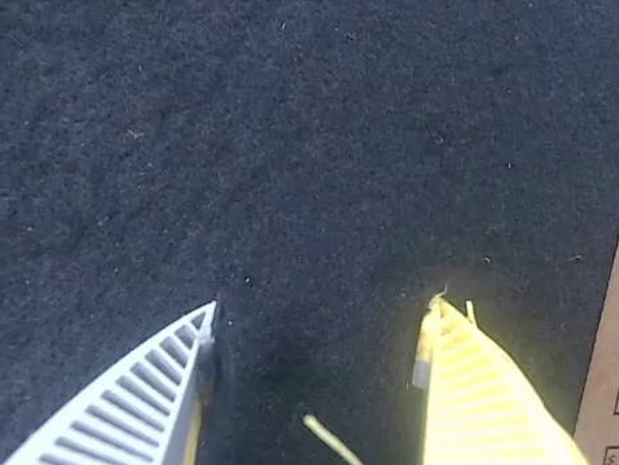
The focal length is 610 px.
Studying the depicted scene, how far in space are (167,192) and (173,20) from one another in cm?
6.0

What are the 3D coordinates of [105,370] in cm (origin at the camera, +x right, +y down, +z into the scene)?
(-5.1, 3.5, 15.2)

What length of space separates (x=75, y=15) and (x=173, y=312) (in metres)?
0.099

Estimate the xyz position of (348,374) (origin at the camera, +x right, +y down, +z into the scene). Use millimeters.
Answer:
(10, 38, 165)

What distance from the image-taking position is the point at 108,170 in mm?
172

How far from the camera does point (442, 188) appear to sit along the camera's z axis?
193 mm

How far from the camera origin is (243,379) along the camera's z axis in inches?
6.24

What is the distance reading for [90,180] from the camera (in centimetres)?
17.0

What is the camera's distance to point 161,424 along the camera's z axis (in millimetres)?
99

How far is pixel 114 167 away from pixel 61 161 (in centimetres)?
1.4

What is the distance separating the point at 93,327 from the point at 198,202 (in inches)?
1.75

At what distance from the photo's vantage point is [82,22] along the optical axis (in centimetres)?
18.8

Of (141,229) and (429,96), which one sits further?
(429,96)

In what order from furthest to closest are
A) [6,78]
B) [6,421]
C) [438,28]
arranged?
1. [438,28]
2. [6,78]
3. [6,421]

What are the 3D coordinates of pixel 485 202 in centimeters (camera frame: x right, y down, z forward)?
(5.5, -1.0, 19.5)

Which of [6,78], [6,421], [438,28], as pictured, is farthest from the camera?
[438,28]

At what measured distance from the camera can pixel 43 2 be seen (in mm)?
187

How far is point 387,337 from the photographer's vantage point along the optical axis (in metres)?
0.171

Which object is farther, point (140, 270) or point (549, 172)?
point (549, 172)

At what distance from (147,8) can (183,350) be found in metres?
0.125

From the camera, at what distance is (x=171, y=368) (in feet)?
0.367

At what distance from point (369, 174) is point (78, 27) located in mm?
100

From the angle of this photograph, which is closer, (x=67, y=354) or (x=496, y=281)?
(x=67, y=354)
